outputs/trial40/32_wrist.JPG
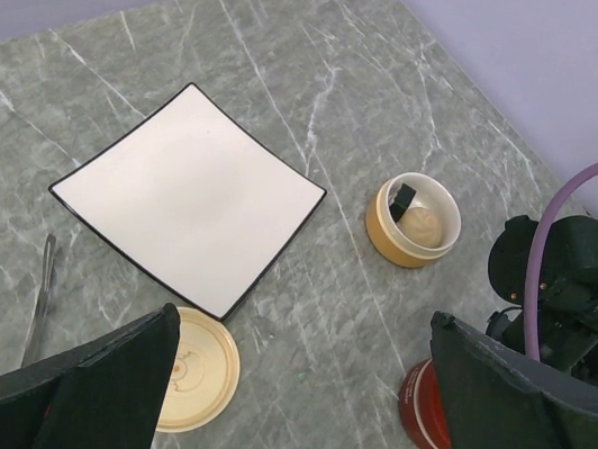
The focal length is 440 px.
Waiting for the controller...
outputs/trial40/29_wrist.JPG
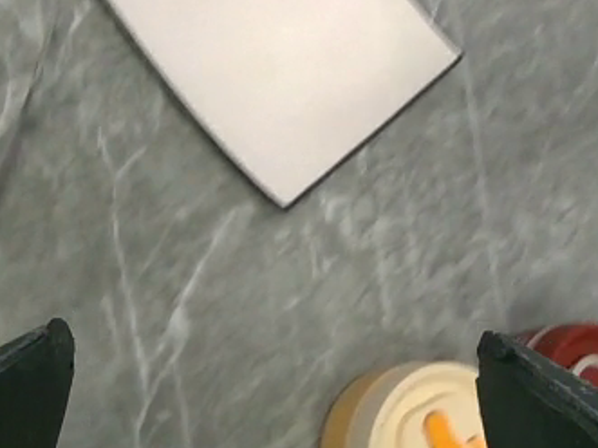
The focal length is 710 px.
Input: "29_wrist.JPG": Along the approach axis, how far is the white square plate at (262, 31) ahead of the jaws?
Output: Roughly 0.340 m.
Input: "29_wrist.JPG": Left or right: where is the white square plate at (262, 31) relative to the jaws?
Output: The white square plate at (262, 31)? left.
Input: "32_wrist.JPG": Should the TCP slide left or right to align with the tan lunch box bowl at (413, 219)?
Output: right
